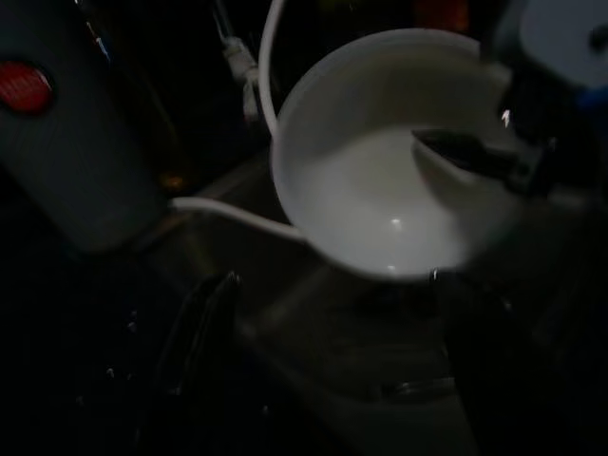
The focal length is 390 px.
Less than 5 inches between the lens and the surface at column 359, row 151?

no

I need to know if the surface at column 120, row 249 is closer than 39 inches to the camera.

yes

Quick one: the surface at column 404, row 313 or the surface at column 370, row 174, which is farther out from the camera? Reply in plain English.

Probably the surface at column 404, row 313.

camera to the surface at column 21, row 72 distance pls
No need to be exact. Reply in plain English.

About 12 inches.

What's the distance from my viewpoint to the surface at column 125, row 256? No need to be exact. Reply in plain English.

I'd estimate 15 inches.

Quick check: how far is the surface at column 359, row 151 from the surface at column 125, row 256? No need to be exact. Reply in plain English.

10 inches

